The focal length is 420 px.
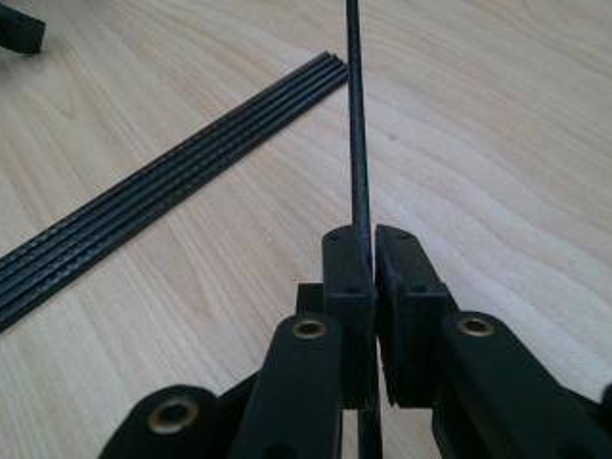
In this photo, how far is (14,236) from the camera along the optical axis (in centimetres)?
19.6

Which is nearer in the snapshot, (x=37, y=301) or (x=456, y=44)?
(x=37, y=301)

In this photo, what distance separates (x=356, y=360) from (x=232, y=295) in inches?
3.88

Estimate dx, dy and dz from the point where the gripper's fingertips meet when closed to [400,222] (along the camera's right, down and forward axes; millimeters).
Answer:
(24, -9, 59)

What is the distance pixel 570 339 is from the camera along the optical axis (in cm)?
13.9

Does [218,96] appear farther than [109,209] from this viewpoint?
Yes

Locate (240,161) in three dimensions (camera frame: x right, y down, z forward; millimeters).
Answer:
(-31, -32, 198)

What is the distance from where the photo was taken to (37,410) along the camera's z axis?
0.158 metres

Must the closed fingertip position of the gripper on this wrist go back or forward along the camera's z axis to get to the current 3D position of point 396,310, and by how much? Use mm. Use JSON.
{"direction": "back", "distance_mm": 36}

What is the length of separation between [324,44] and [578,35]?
132 mm

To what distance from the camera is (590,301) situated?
0.144 m

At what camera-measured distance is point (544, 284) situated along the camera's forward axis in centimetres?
15.0

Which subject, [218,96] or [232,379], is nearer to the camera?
[232,379]

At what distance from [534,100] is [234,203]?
14.8cm

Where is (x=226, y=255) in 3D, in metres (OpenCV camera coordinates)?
(-0.033, 0.011, 0.176)

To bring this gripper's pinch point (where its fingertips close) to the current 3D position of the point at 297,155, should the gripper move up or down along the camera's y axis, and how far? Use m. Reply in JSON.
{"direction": "up", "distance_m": 0.041}

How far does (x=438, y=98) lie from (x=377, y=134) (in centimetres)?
3.7

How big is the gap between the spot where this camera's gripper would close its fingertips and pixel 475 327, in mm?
45

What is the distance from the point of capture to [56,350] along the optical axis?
168mm

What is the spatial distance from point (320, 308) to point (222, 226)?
4.18 inches

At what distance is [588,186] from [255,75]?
0.168 m

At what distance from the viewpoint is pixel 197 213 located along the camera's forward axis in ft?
0.616

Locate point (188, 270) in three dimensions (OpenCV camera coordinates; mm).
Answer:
(-48, 17, 175)

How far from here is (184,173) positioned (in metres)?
0.196

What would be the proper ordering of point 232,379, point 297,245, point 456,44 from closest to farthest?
1. point 232,379
2. point 297,245
3. point 456,44

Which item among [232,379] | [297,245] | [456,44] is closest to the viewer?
[232,379]

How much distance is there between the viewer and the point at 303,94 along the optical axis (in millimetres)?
208
